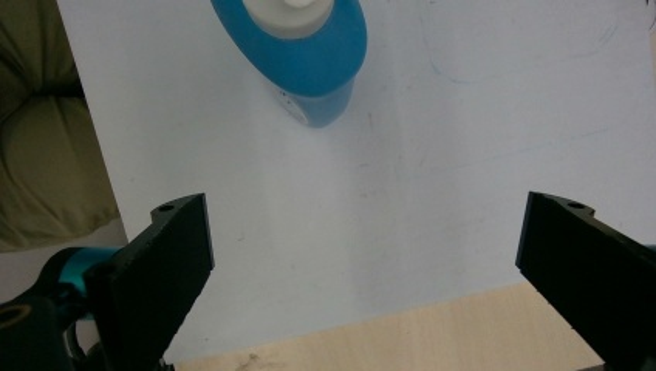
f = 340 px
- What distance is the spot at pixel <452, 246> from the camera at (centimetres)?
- 31.2 cm
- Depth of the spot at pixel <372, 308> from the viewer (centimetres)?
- 31.5 cm
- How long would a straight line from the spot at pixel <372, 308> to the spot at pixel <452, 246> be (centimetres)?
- 9.5 cm
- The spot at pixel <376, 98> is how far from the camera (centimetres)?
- 29.8 cm
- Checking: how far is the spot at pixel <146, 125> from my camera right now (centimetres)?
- 29.3 cm
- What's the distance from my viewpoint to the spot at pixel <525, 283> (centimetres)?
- 32.4 cm
